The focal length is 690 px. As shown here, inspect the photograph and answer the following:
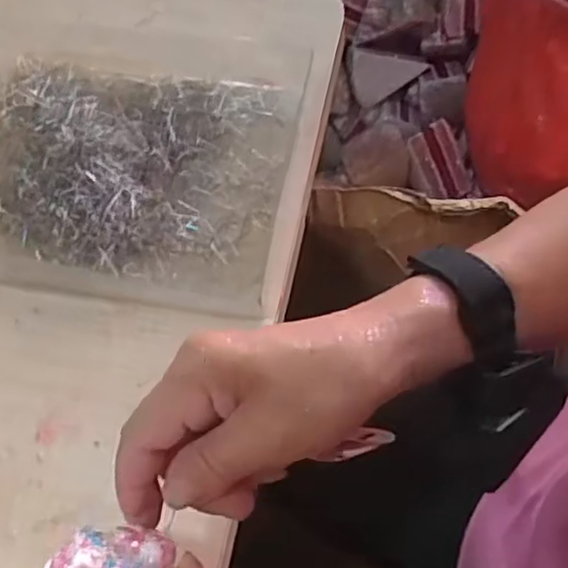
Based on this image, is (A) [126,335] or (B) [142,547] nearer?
(B) [142,547]

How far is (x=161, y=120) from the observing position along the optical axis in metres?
0.441

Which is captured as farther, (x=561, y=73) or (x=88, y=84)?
(x=561, y=73)

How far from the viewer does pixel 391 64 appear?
82.5 centimetres

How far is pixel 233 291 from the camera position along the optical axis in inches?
15.70

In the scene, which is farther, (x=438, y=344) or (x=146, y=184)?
(x=146, y=184)

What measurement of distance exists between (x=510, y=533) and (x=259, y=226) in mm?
227

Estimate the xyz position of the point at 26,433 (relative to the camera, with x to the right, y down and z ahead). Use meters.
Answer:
(-0.136, 0.079, 0.373)

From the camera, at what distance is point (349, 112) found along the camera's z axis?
0.862m

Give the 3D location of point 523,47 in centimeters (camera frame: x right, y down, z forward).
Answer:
(23.8, -23.5, 67.9)

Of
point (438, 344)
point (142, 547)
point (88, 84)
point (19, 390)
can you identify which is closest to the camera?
point (142, 547)

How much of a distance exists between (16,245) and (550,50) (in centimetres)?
52.2

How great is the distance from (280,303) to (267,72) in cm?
16.6

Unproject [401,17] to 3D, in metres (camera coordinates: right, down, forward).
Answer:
(0.134, -0.303, 0.782)

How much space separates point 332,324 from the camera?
0.288m

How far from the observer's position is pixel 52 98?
44.3 cm

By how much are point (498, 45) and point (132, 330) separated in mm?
509

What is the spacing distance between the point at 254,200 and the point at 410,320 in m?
0.172

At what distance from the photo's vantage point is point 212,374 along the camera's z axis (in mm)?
257

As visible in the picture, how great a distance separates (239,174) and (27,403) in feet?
0.585

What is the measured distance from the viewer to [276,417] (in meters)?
0.257

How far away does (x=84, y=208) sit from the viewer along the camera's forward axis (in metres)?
0.405

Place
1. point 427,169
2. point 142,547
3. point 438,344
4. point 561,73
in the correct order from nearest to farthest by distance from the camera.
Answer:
point 142,547, point 438,344, point 561,73, point 427,169
